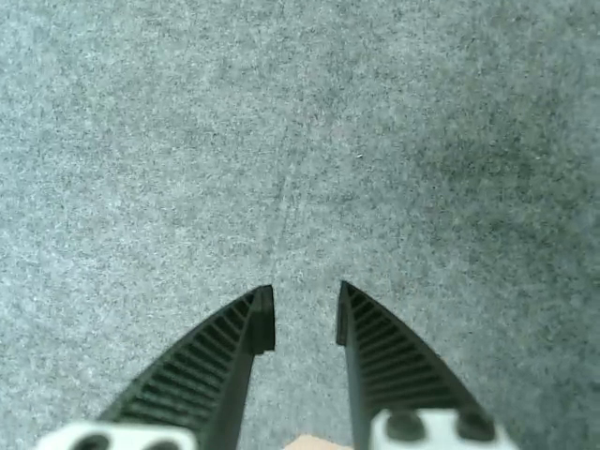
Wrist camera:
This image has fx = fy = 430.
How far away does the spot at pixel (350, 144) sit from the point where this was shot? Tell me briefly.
Somewhere near 238 mm.

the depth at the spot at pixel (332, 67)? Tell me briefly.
Estimated at 234 mm.

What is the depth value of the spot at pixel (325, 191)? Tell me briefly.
About 240 mm.

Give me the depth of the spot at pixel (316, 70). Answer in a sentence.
I'd estimate 234 mm.

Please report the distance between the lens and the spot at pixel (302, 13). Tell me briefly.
About 234 mm.

